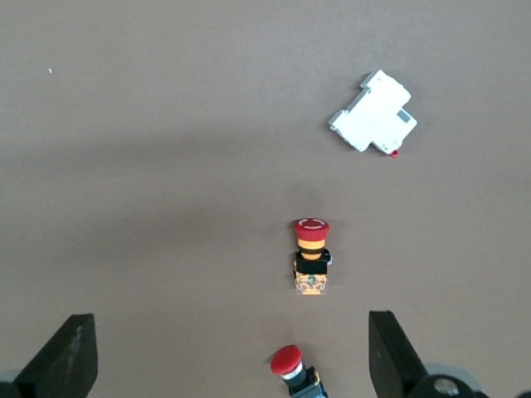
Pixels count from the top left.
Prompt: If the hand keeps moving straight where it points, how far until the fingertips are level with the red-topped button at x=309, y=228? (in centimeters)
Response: ~32.5 cm

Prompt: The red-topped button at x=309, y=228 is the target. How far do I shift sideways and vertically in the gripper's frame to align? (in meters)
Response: right: 0.064 m and down: 0.060 m

